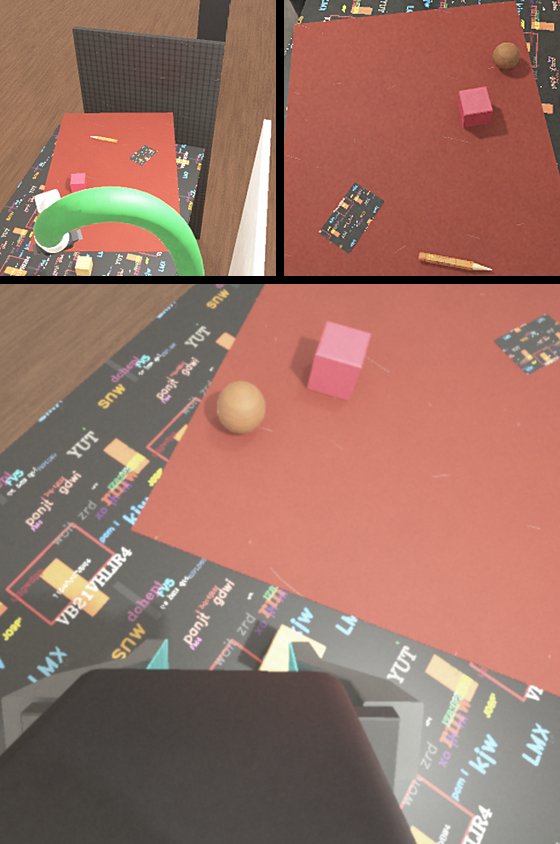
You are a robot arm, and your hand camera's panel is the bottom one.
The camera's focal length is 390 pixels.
* **more distant of the spot at (x=501, y=484) / the ball at (x=240, y=407):** The spot at (x=501, y=484)
* **sensor-to-block at (x=338, y=361) distance:** 34.4 cm
* **estimated 3D distance, the ball at (x=240, y=407) to the card at (x=537, y=344):** 35.2 cm
* **the card at (x=537, y=344) z-depth:** 43.7 cm
* **measured depth of the spot at (x=36, y=302):** 146.8 cm
* **nearer to lens (the spot at (x=516, y=687) / the spot at (x=451, y=441)):** The spot at (x=516, y=687)
